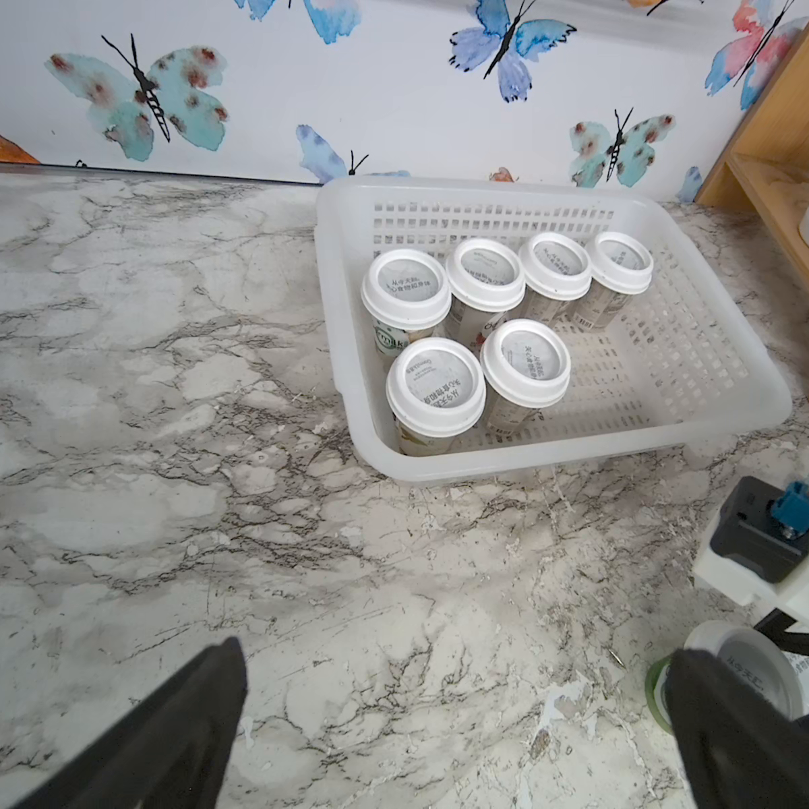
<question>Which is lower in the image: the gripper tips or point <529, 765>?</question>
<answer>point <529, 765></answer>
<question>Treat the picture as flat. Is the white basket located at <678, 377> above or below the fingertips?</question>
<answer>above</answer>
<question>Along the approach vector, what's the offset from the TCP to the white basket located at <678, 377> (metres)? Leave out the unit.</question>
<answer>0.320</answer>
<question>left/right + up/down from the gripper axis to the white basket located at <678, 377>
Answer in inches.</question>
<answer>right 8.1, down 2.9</answer>
